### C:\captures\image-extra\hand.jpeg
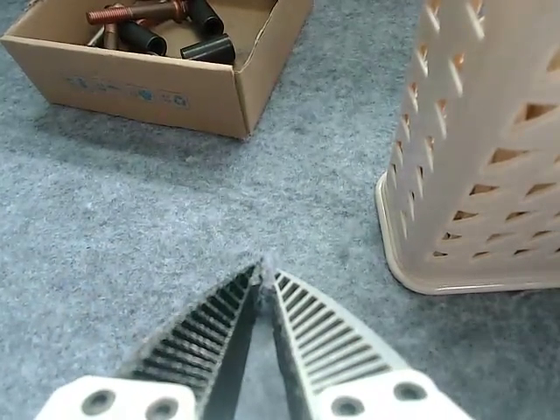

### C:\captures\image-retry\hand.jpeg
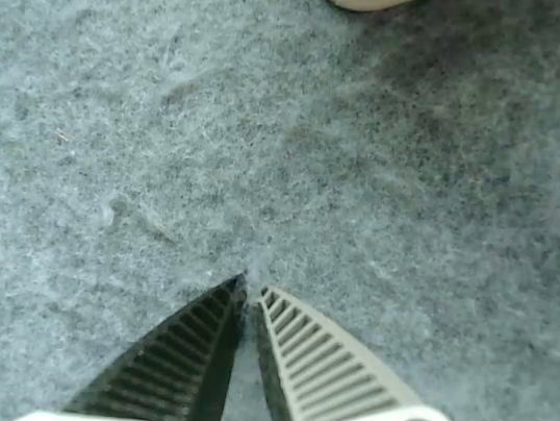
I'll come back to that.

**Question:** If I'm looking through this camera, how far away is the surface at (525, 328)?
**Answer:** 127 mm

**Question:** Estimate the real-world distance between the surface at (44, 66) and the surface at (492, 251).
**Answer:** 143 mm

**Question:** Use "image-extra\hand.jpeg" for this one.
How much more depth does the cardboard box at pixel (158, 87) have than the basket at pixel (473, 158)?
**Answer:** 114 mm

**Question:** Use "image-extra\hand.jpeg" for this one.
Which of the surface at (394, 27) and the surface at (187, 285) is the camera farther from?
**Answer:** the surface at (394, 27)

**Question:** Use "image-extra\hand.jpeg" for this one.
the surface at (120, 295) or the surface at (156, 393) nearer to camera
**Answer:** the surface at (156, 393)

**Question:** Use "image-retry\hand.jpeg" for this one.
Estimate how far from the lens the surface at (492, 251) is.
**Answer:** 130 mm

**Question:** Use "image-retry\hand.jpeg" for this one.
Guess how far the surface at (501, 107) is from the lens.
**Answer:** 133 mm

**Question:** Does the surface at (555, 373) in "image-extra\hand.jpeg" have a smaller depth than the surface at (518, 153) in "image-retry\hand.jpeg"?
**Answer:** no

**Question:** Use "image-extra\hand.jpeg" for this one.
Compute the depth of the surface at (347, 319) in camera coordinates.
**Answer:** 102 mm

